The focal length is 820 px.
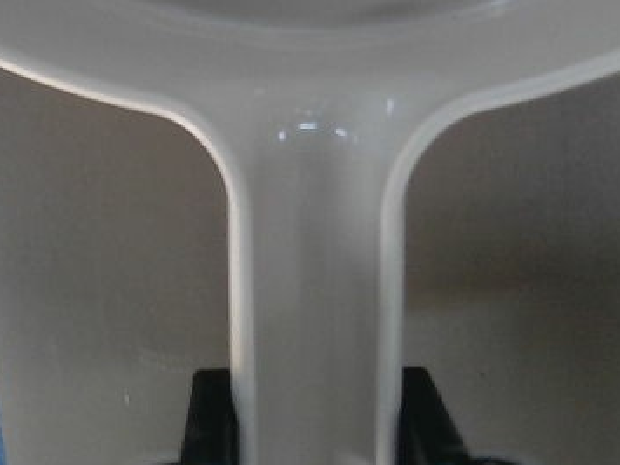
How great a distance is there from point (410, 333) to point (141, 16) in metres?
0.10

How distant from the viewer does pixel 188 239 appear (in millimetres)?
210

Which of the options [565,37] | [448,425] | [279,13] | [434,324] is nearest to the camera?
[448,425]

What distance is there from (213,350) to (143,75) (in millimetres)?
87

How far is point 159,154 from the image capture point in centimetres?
20.7

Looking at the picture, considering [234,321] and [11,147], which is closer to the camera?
[234,321]

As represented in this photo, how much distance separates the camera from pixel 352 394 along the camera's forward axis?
0.15m

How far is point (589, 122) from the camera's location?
204 mm

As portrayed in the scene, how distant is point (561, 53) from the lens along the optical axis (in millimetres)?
150

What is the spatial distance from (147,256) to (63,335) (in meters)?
0.03

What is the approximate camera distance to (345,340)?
147 mm

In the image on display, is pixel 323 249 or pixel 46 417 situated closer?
pixel 323 249

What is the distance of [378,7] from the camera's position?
0.19 metres

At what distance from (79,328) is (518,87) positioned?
0.13 m

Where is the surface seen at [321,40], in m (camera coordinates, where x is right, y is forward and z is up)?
(0.002, 0.188, 0.044)

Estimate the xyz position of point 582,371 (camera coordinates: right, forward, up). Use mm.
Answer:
(70, 215, -36)

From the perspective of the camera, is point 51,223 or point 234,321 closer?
point 234,321

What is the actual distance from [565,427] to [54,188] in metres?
0.15

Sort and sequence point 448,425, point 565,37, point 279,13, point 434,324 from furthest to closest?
point 434,324, point 279,13, point 565,37, point 448,425

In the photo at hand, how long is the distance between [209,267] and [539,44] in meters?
0.10

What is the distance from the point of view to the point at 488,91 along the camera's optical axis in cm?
14.3

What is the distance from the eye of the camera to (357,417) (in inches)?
5.83

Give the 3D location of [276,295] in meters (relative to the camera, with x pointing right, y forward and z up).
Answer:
(-0.006, 0.146, -0.011)
